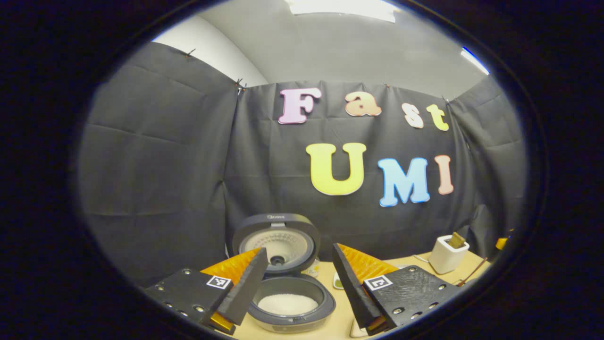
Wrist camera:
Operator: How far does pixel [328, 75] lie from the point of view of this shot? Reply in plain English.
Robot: I'd estimate 217.7 cm.
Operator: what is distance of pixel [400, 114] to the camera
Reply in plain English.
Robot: Roughly 85.4 cm.
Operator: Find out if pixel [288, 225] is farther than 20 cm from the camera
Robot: yes
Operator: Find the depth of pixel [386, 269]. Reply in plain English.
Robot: The depth is 8.1 cm.
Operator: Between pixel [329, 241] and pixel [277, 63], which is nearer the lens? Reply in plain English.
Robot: It looks like pixel [329, 241] is nearer.
